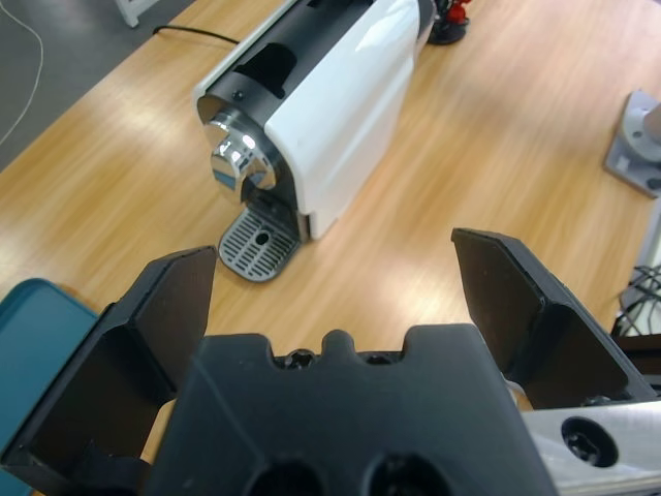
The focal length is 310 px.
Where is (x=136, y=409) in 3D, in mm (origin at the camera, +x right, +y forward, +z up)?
(-53, 80, -37)

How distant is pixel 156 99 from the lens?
43.8 centimetres

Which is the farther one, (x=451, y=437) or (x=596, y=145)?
(x=596, y=145)

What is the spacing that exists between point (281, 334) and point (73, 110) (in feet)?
1.428

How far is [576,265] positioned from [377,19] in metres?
0.389

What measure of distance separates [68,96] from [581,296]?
1890 millimetres

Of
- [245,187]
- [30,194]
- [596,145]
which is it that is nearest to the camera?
[245,187]

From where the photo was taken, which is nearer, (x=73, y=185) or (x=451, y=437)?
(x=451, y=437)

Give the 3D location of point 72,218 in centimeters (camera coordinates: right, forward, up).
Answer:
(-33.5, 38.5, 6.3)

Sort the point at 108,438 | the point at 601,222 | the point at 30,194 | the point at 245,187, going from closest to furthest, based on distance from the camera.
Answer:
1. the point at 108,438
2. the point at 245,187
3. the point at 30,194
4. the point at 601,222

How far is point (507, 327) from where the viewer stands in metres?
0.089

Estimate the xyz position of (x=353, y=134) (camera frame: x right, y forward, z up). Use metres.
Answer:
(0.015, 0.276, 0.120)

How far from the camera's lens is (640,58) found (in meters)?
0.525

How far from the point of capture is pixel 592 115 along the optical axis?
480mm

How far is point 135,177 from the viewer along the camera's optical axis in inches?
15.95

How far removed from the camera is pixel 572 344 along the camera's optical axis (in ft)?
0.239

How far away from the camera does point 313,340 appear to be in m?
0.365

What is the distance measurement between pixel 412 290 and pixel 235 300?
219mm

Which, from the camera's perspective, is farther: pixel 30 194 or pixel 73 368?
pixel 30 194

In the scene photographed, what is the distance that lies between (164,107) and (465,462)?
53.8 cm

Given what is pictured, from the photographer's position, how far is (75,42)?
4.469 feet

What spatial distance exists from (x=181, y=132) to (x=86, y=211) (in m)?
0.160

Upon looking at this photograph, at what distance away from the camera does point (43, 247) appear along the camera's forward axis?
373mm
